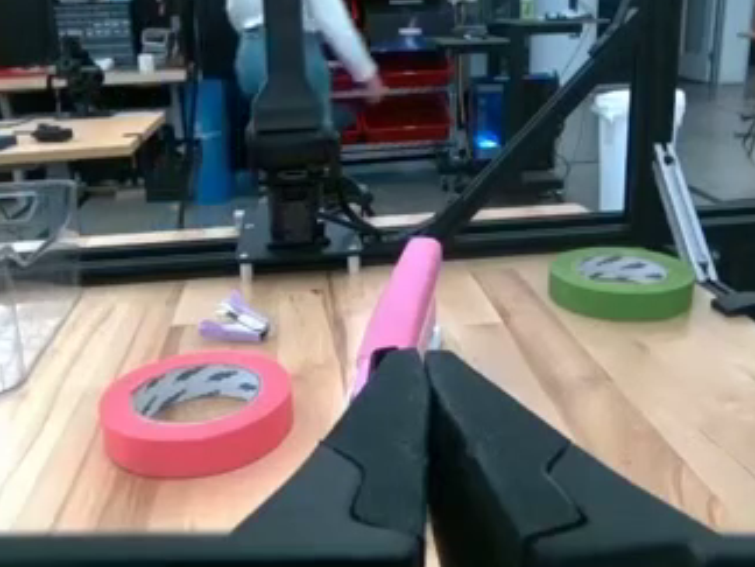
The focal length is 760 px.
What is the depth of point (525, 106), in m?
4.138
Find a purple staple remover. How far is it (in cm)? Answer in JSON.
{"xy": [241, 325], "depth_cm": 61.4}
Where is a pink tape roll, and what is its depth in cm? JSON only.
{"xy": [157, 449], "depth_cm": 43.1}
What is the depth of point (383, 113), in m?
4.627
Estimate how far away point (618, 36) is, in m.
0.731
